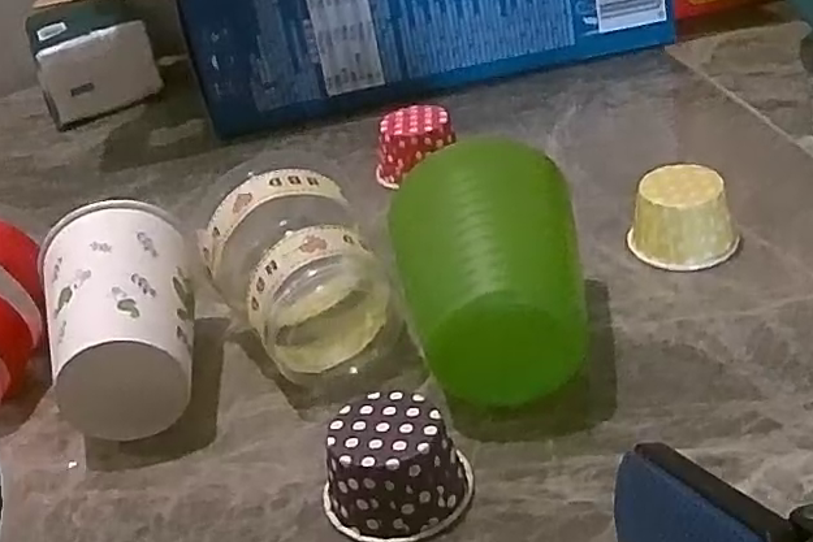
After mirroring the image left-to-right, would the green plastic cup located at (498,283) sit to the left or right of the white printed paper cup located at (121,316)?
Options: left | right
left
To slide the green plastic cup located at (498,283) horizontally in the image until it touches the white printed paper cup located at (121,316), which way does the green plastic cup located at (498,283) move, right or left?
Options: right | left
left
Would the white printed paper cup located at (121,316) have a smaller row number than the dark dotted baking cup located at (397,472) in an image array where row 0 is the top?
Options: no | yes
yes
